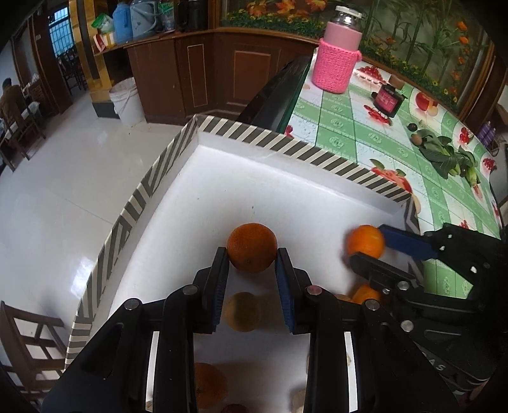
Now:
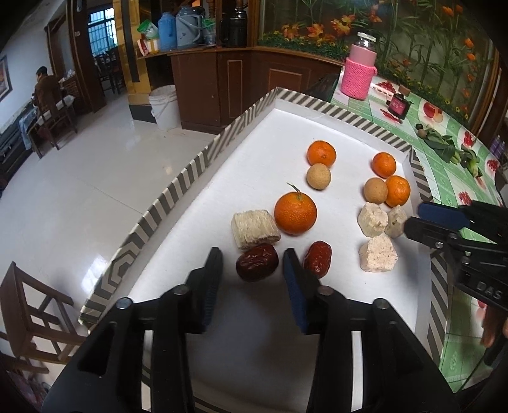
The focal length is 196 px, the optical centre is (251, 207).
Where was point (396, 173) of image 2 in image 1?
hidden
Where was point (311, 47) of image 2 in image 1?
[281, 24]
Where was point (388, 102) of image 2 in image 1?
[374, 94]
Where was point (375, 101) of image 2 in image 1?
[357, 92]
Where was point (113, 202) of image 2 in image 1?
[84, 214]
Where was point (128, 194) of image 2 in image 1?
[97, 203]
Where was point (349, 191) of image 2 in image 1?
hidden
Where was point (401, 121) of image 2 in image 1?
[390, 121]
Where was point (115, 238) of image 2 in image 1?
[90, 253]
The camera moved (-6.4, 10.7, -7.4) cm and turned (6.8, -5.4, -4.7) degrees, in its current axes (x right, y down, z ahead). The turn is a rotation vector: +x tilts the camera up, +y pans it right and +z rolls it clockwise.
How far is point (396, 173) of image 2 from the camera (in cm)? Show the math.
In image 1: hidden, so can't triangulate
Estimated depth: about 21.3 cm
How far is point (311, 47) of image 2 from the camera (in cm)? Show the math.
In image 1: (281, 24)
Lens distortion: too large to triangulate
Estimated depth: about 90.3 cm
